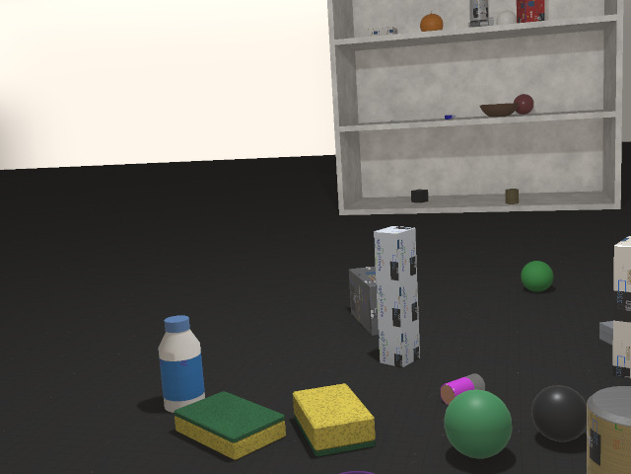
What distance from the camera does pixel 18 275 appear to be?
68.80 inches

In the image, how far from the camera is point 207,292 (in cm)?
145.3

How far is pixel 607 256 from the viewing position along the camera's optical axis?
5.095ft

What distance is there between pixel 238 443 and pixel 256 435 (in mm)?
25

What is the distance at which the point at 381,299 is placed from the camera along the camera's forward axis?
3.195ft

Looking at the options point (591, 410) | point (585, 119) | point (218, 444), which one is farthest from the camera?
point (585, 119)

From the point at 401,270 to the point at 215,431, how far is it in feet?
1.106

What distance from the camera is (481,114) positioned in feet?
8.226

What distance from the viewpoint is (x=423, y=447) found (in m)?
0.743

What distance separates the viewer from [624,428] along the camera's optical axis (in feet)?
1.760

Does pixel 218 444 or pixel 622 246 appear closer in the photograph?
pixel 218 444

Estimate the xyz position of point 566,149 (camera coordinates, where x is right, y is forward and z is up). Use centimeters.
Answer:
(86.4, 245.5, 30.0)

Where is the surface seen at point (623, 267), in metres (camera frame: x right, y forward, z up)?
(0.375, 0.869, -0.037)

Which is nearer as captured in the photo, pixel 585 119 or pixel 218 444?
pixel 218 444

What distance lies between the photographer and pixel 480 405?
69.2cm

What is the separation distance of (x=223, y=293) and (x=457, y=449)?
0.807 m

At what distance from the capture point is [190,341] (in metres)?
0.868

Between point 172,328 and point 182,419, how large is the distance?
115 mm

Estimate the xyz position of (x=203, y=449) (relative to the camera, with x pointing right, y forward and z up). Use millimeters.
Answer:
(-121, 770, -229)

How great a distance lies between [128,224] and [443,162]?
113.7cm

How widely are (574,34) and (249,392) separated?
195.1 cm

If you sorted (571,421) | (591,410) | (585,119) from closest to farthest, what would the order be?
(591,410) → (571,421) → (585,119)

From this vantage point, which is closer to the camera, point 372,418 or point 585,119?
point 372,418
